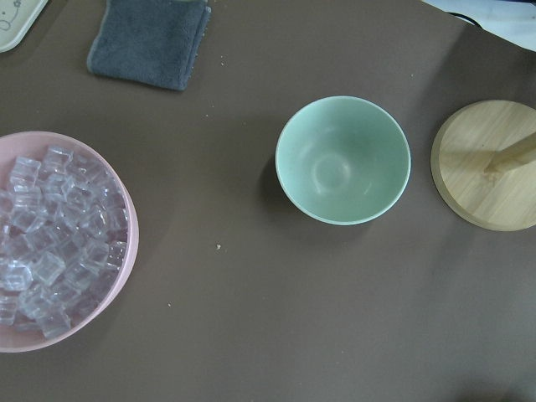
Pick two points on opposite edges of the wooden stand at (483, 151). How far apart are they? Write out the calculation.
Physical size ≈ 14.2 cm
Endpoints: (483, 101), (483, 227)
Size in the image = 227 - 101 = 126 px
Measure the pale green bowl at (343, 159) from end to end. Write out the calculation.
Physical size ≈ 13.3 cm
Endpoints: (275, 160), (409, 160)
Size in the image = 409 - 275 = 134 px
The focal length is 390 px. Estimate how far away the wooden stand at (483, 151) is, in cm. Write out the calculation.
Depth = focal length · physical size / size in the image = 390 · 14.2 / 126 = 44.0 cm
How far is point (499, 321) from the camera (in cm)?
40.7
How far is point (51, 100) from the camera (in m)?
0.47
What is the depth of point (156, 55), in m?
0.46
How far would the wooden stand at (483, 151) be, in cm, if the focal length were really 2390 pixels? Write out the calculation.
Depth = focal length · physical size / size in the image = 2390 · 14.2 / 126 = 269.3 cm
